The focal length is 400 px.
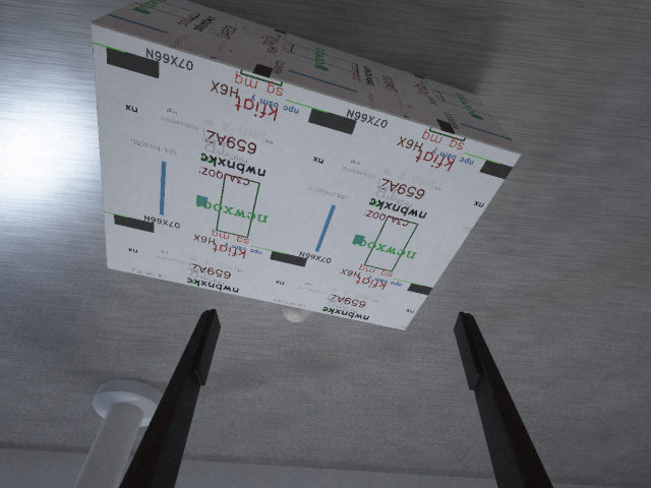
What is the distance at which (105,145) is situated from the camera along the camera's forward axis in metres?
0.22

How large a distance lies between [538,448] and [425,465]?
7.05 inches

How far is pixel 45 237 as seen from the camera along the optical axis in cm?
37.7

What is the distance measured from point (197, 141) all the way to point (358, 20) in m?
0.13

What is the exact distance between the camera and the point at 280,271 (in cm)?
27.3

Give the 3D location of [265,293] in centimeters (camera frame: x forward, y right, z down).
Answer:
(28.6, -4.2, 3.5)

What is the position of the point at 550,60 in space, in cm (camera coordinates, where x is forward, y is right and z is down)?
(27.2, 15.2, -12.4)

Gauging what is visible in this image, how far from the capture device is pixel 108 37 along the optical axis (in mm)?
182

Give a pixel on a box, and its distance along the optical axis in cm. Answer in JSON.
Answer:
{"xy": [284, 164], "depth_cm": 22.1}

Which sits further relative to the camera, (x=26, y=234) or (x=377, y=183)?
(x=26, y=234)

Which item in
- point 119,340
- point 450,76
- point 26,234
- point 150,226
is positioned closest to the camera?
point 150,226

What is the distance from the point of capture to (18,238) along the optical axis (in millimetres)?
378

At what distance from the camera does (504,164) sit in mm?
219

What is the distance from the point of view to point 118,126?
0.21 metres

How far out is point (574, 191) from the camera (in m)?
0.34

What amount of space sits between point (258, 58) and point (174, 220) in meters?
0.11

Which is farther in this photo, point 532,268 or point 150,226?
point 532,268

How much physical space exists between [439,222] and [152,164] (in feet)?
0.56
